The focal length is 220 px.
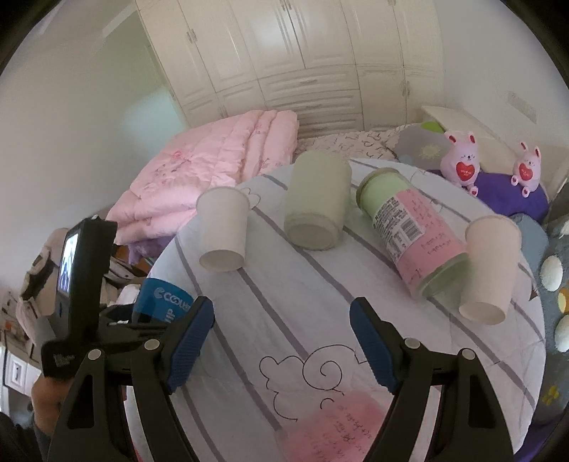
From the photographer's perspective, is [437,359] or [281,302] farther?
[281,302]

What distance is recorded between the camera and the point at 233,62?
1305 millimetres

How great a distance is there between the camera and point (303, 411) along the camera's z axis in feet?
0.472

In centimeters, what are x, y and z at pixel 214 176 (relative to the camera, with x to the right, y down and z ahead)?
(-26.1, -26.8, 81.7)

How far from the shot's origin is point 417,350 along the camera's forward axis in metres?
0.066

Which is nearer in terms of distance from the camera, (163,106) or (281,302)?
(281,302)

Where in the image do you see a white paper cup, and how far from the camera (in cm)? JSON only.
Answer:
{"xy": [224, 231], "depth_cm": 23.6}

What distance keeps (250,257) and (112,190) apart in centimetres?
270.4

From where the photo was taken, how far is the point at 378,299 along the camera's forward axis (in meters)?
0.192

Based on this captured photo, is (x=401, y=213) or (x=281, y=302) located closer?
(x=401, y=213)

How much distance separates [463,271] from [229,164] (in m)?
0.864

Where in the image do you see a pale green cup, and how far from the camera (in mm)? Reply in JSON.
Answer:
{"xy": [317, 206], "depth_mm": 213}

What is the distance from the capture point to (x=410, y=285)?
162 mm

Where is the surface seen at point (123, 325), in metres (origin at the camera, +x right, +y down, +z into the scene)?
(-0.118, 0.061, 0.125)

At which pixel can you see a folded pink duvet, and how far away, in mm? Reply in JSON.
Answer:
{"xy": [213, 167], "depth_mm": 859}

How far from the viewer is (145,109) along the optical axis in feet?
7.129

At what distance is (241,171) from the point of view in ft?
2.748

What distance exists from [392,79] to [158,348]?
199.0 centimetres

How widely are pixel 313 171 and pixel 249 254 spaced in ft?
0.413

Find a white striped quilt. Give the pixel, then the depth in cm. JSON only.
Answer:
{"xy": [285, 302], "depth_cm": 21.7}

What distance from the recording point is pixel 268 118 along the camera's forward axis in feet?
3.955
